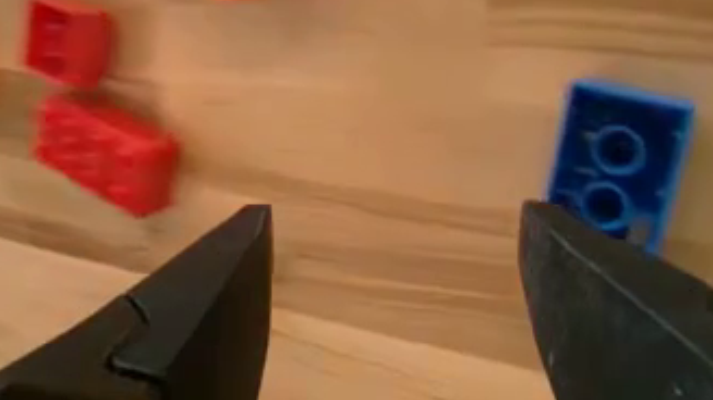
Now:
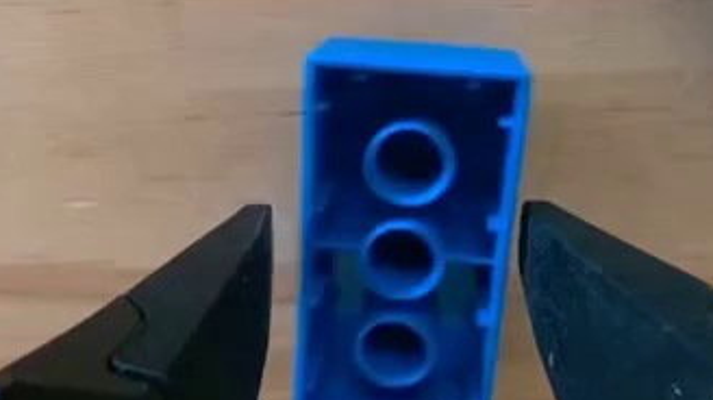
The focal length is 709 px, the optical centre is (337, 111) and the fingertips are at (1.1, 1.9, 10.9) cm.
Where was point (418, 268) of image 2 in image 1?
[612, 212]
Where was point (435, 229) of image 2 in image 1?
[626, 191]
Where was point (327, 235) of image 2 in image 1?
[563, 186]
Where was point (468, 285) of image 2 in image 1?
[639, 223]
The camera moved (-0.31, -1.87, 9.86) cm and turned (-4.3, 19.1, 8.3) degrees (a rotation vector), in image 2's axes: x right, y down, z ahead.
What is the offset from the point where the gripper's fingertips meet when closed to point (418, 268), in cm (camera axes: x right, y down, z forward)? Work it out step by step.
In image 1: (612, 212)
Lens distortion: small
Corrected for the turn = (612, 212) rotated by (4.3, -19.1, -8.3) degrees = (370, 132)
Disparity in y = 132 - 268 = -136 px
Pixels from centre = 132 - 111 = 21 px
Depth = (focal length · move down - pixels from centre · move ahead) / disparity = (709 · (-1.87) - 21 · 9.86) / (-136) = (-1325.83 - 207.06) / (-136) = -1532.89 / (-136) = 11.3 cm
Right of the camera = (x - centre x) · depth / focal length = (418 - 337) · 11.3 / 709 = 1.3 cm
Down from the camera = (y - centre y) · depth / focal length = (268 - 111) · 11.3 / 709 = 2.5 cm
From the fingertips = (right, down, depth) - fingertips = (1.3, 2.5, 11.3) - (1.1, 1.9, 10.9) = (0.2, 0.6, 0.4) cm
Would the fingertips close on that exact spot? yes
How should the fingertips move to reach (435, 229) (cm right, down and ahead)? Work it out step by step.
In image 1: (626, 191)
Lens distortion: small
Corrected for the turn = (626, 191) rotated by (4.3, -19.1, -8.3) degrees = (379, 110)
Disparity in y = 110 - 229 = -119 px
Pixels from centre = 110 - 111 = -1 px
Depth = (focal length · move down - pixels from centre · move ahead) / disparity = (709 · (-1.87) - (-1) · 9.86) / (-119) = (-1325.83 - (-9.86)) / (-119) = -1315.97 / (-119) = 11.1 cm
Right of the camera = (x - centre x) · depth / focal length = (435 - 337) · 11.1 / 709 = 1.5 cm
Down from the camera = (y - centre y) · depth / focal length = (229 - 111) · 11.1 / 709 = 1.8 cm
From the fingertips = (right, down, depth) - fingertips = (1.5, 1.8, 11.1) - (1.1, 1.9, 10.9) = (0.4, -0.1, 0.2) cm
Would the fingertips close on that exact spot? yes
